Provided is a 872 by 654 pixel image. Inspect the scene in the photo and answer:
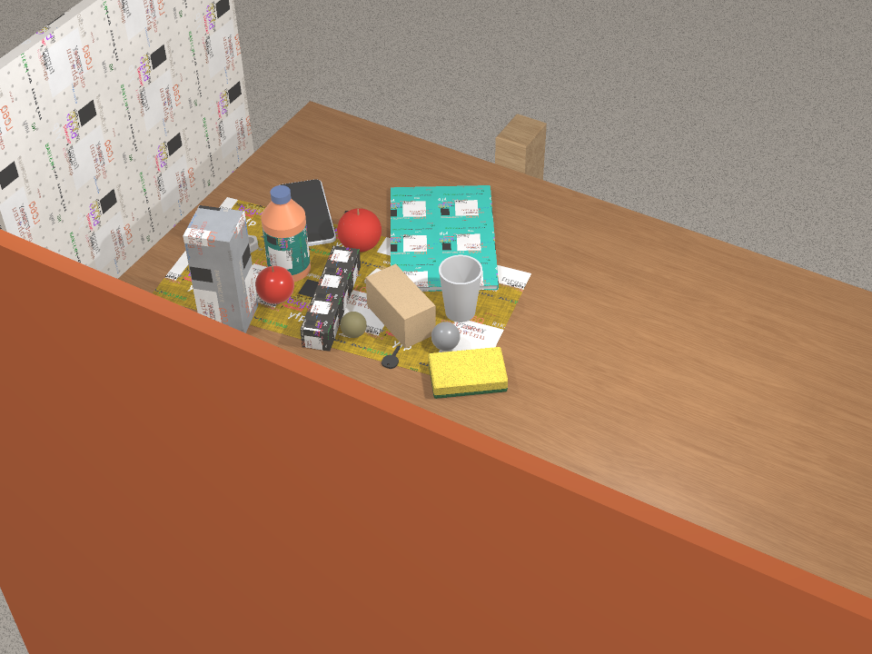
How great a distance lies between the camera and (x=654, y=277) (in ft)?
6.747

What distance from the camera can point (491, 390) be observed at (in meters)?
1.882

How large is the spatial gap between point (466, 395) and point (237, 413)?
57.0 cm

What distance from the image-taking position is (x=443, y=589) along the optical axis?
4.541 ft

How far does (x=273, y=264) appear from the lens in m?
2.035

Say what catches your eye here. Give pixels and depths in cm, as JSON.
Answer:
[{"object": "box", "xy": [222, 266], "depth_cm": 187.4}]

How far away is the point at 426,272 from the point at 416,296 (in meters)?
0.122

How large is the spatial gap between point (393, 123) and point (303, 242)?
1974 mm

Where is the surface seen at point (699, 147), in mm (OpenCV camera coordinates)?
(773, -526, 3832)

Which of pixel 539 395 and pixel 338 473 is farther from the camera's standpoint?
pixel 539 395

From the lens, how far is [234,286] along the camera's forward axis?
6.226ft

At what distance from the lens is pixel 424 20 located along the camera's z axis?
4331 mm

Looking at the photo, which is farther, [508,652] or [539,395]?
[539,395]

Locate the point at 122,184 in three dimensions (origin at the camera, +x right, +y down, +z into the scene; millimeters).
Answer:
(-541, -245, 2253)

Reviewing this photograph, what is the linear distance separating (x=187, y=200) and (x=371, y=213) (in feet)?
1.695

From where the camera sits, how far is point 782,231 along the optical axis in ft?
11.701

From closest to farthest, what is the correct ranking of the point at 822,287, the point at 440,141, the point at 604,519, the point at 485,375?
the point at 604,519 → the point at 485,375 → the point at 822,287 → the point at 440,141

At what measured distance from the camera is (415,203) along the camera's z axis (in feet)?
7.127
